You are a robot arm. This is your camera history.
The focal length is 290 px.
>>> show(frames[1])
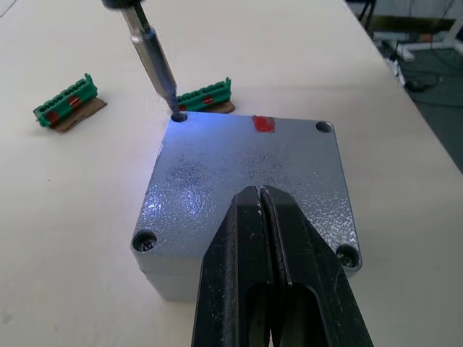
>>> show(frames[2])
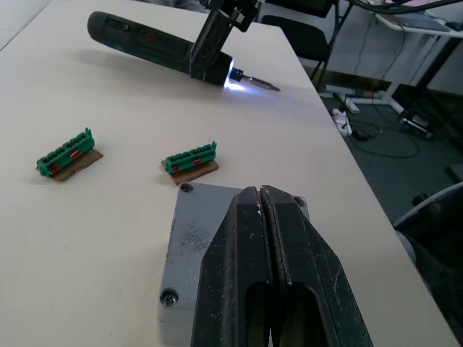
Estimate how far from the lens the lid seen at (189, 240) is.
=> 134 millimeters
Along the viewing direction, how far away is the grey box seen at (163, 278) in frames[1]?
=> 105 millimeters
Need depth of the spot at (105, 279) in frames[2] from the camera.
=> 159 millimeters
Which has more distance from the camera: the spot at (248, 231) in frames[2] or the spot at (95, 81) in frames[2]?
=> the spot at (95, 81) in frames[2]
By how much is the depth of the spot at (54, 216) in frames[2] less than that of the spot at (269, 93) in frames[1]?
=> 37 millimeters
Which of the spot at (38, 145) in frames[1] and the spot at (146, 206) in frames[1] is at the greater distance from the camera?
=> the spot at (38, 145) in frames[1]
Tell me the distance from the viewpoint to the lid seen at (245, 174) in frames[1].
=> 111 millimeters
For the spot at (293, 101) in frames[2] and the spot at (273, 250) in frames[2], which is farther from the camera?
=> the spot at (293, 101) in frames[2]
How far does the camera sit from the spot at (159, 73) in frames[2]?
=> 329 millimeters
